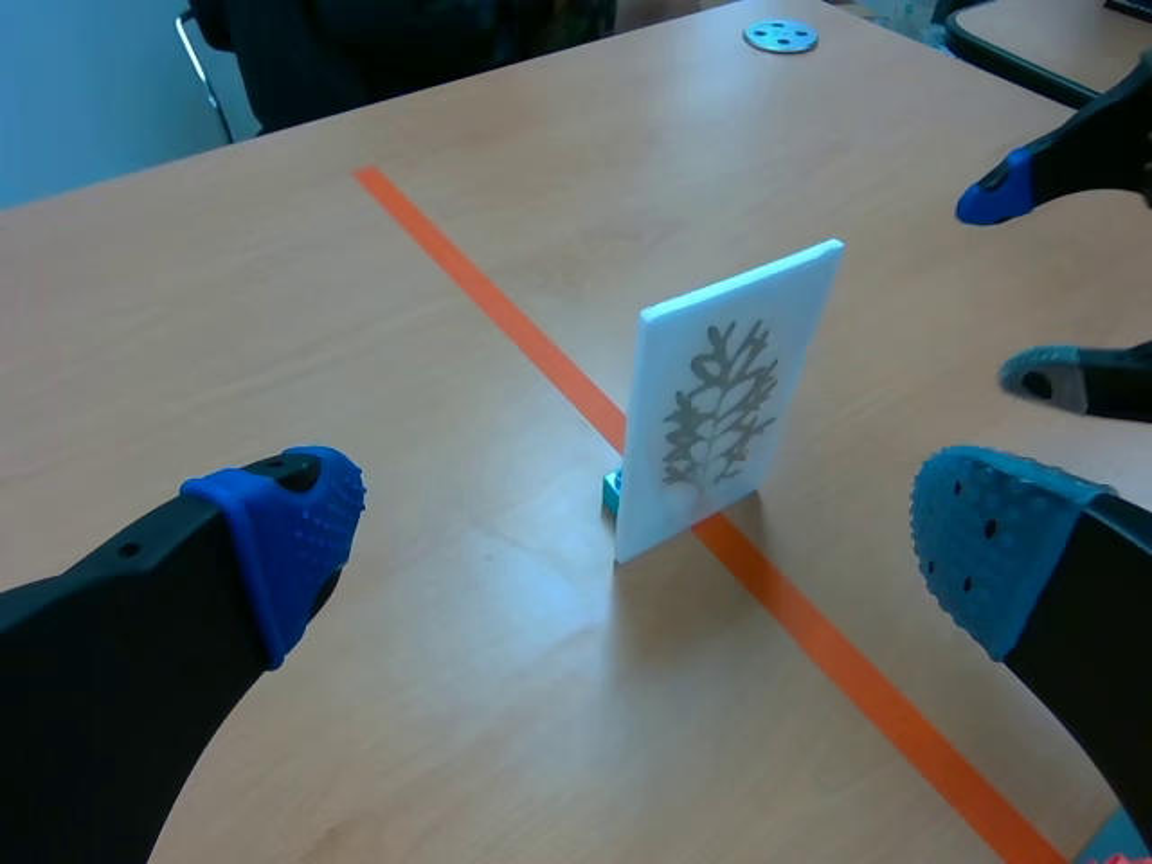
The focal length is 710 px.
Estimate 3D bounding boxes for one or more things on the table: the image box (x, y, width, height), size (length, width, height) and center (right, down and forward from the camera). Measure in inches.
- white rectangular card: [616, 239, 228, 323], [3.5, 0.7, 5.6], [2.3, -0.1, 11.8] in

